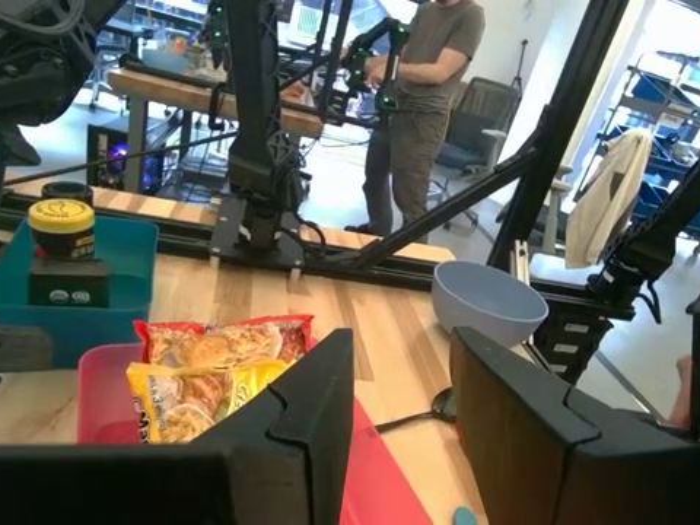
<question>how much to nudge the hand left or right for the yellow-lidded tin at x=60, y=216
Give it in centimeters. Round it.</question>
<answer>28 left</answer>
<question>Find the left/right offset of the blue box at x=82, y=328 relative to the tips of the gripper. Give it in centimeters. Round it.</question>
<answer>24 left</answer>
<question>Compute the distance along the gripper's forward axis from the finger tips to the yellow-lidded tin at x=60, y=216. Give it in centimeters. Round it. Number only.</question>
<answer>31</answer>
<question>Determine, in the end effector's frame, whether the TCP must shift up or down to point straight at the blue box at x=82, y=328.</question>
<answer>down</answer>
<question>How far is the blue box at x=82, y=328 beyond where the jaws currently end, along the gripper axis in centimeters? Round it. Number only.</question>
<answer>25</answer>
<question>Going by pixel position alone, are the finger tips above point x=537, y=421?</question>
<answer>yes</answer>
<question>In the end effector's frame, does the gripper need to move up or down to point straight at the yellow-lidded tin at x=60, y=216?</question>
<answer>down</answer>
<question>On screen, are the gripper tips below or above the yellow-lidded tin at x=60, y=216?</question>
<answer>below</answer>
